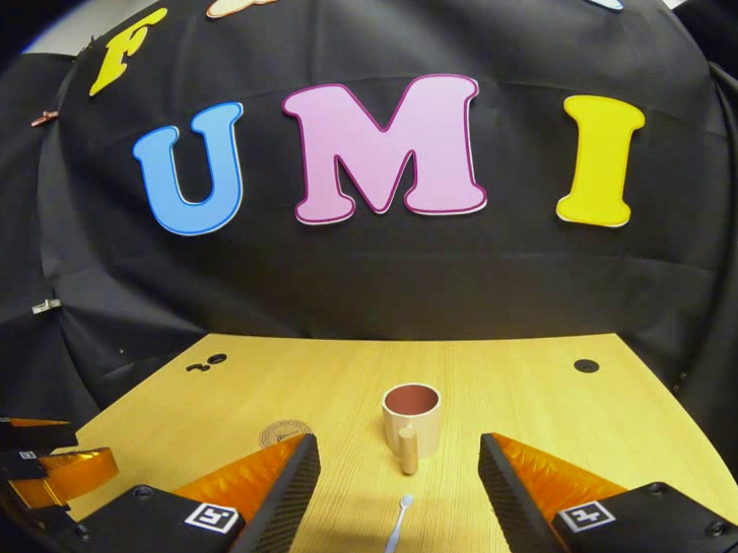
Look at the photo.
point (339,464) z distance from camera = 0.381 meters
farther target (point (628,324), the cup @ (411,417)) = Point (628,324)
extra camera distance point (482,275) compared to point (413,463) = 0.286 meters
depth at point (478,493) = 0.288 meters
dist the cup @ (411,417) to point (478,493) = 0.142 meters
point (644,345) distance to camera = 0.577 meters
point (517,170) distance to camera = 0.515 meters
